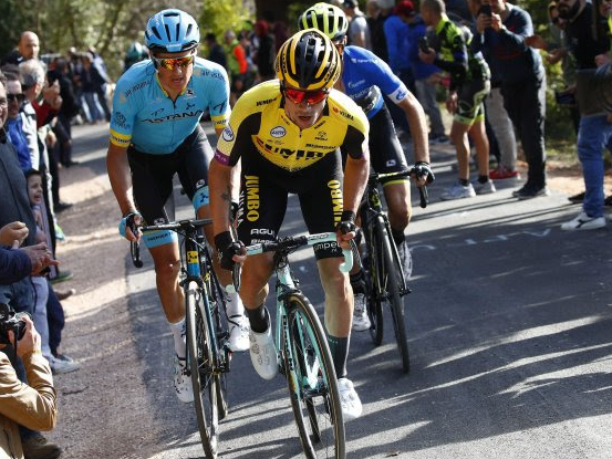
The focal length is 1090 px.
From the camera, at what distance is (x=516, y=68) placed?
13.0 m

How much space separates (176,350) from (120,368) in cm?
177

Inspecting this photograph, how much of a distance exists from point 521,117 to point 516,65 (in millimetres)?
628

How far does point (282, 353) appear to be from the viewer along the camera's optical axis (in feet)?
20.2

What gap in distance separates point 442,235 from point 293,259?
1653 mm

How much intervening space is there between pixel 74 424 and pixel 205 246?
67.3 inches

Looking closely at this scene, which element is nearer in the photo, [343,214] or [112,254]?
[343,214]

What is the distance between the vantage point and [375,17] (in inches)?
751

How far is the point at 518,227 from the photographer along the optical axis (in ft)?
38.2

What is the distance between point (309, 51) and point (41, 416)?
7.46 feet

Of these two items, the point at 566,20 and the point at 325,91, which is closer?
the point at 325,91

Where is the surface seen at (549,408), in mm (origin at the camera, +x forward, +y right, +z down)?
(6328, 1411, 1039)

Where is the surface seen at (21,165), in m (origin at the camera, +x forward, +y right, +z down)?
(9.46, -2.46, -0.56)

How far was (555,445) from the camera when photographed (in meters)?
5.78

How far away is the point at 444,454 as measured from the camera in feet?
19.4

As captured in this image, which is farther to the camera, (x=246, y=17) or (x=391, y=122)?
(x=246, y=17)

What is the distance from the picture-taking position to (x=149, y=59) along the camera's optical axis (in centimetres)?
728

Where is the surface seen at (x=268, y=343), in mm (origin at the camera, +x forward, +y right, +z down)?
(6569, -226, 686)

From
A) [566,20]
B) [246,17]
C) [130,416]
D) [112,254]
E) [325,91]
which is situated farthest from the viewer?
[246,17]

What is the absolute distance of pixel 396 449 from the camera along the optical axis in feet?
20.0

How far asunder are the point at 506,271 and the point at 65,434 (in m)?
4.41

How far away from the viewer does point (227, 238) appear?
5.98 metres

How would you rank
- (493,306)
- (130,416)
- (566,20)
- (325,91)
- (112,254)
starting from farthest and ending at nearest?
(112,254) > (566,20) > (493,306) > (130,416) > (325,91)
